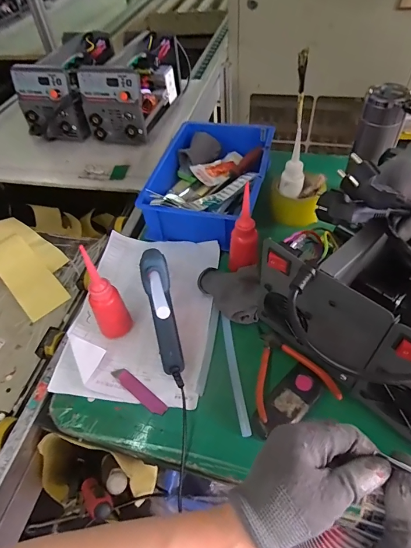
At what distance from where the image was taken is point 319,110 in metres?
1.551

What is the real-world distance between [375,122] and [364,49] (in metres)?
1.013

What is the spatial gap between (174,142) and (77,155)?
1.241 ft

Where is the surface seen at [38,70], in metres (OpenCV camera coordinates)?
(-0.412, -0.501, 0.865)

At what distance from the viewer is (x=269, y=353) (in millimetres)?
483

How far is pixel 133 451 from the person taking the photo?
1.392 feet

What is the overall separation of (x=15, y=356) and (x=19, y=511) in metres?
0.257

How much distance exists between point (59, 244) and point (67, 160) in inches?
11.96

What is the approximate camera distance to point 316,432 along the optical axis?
0.888 feet

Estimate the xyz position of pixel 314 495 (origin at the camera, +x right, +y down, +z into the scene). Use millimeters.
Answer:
(76, 155, 243)

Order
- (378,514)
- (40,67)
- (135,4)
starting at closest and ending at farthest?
(378,514), (40,67), (135,4)

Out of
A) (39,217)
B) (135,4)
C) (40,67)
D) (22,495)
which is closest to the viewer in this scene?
(22,495)

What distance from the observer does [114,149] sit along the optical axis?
950mm

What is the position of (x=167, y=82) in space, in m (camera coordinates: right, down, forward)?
(-0.109, -0.542, 1.001)

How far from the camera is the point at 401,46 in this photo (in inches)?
50.03

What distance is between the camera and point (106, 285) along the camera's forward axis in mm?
463

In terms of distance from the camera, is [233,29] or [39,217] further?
[233,29]

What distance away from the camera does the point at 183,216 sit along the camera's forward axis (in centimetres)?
60.1

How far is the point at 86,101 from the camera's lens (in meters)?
0.884

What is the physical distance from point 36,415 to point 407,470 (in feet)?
1.431

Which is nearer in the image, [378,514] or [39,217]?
[378,514]

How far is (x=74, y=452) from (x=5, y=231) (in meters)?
0.549
